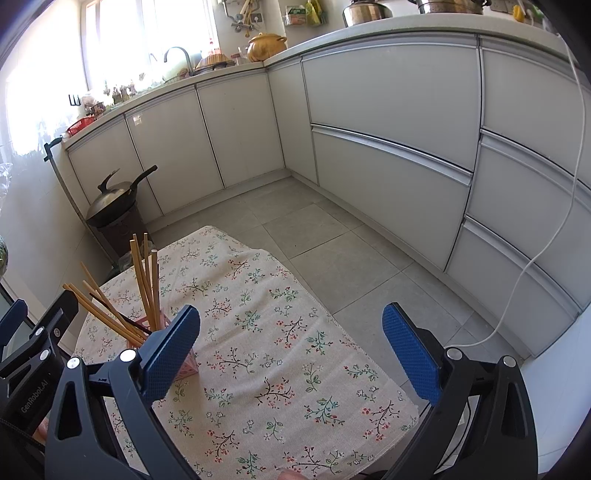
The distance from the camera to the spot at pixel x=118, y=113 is 76 cm.
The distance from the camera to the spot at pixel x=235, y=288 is 45 cm.
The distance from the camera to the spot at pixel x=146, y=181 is 103 cm.
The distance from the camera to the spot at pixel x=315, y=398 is 26 cm.
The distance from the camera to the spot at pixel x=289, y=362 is 31 cm.
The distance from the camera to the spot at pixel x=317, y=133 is 91 cm.
